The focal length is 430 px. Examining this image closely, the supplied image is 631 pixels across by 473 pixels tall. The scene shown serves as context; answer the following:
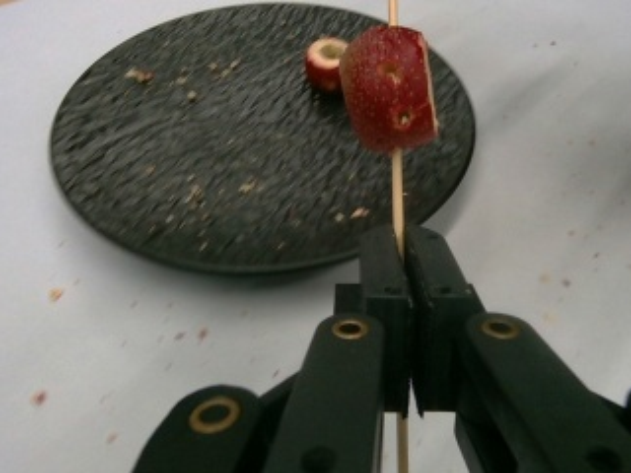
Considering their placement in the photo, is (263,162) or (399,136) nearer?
(399,136)

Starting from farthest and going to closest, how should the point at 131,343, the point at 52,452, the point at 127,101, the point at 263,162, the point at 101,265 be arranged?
1. the point at 127,101
2. the point at 263,162
3. the point at 101,265
4. the point at 131,343
5. the point at 52,452

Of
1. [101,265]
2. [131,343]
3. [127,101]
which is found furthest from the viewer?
[127,101]

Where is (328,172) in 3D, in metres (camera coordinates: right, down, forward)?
(0.007, -0.031, 0.209)

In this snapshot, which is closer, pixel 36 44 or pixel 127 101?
pixel 127 101

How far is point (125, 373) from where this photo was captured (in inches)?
6.49

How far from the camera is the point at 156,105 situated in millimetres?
239

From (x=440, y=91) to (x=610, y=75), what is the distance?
0.139 metres

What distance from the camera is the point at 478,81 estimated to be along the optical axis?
269 millimetres

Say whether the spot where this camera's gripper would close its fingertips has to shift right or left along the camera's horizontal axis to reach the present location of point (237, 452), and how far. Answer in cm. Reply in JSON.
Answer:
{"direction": "left", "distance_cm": 2.9}

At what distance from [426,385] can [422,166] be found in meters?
0.140

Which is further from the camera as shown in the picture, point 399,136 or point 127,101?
point 127,101

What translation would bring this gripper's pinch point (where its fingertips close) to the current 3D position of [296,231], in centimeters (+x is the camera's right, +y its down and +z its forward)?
(-2.7, -1.0, 6.8)

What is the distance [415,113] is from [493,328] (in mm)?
48

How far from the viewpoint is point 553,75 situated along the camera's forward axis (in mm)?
272

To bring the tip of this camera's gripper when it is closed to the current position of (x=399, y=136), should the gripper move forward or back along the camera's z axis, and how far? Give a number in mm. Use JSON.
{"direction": "back", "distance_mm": 19}

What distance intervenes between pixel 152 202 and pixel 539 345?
17.0 centimetres

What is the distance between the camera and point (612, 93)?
259 mm

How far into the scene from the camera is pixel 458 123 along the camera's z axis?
213 millimetres

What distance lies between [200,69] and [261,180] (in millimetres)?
97

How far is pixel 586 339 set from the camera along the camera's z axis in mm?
163

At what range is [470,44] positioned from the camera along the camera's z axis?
0.297 m

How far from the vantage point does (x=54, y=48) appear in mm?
298

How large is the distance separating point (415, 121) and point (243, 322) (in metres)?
0.114

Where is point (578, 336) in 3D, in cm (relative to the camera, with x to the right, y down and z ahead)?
(10.7, 4.1, 16.5)

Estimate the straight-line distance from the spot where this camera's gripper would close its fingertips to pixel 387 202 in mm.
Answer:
81

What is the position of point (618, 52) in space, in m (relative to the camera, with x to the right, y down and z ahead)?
(0.217, -0.133, 0.287)
